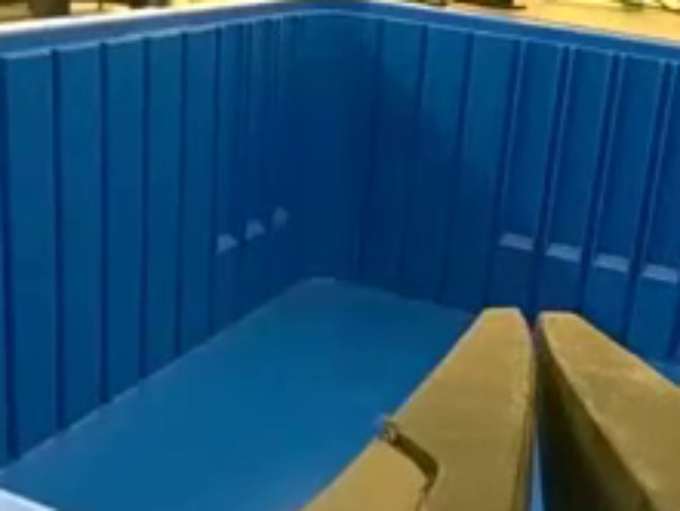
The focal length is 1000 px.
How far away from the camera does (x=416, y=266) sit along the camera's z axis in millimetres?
590

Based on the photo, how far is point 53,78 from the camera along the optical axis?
40.8 cm

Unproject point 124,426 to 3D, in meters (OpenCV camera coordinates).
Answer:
(-0.092, 0.073, 0.452)

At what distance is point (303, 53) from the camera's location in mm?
565

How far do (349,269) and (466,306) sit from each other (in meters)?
0.08

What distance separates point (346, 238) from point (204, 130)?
14.0 cm

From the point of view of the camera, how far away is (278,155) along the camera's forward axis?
0.56 metres

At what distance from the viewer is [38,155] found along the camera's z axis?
408 mm

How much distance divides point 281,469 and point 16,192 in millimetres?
154

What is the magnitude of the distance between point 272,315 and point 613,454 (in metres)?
0.48

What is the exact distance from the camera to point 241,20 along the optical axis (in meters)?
0.51

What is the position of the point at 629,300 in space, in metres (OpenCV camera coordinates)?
(0.155, 0.024, 0.523)

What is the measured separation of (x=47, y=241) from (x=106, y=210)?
3.5cm

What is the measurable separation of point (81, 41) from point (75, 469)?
17.5 cm

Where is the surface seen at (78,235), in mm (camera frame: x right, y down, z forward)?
(-109, -9, 437)

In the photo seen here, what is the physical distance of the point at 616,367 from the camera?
0.286 ft

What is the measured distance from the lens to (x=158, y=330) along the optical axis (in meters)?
0.49

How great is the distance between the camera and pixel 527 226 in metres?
0.55

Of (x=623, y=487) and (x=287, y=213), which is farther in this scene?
(x=287, y=213)
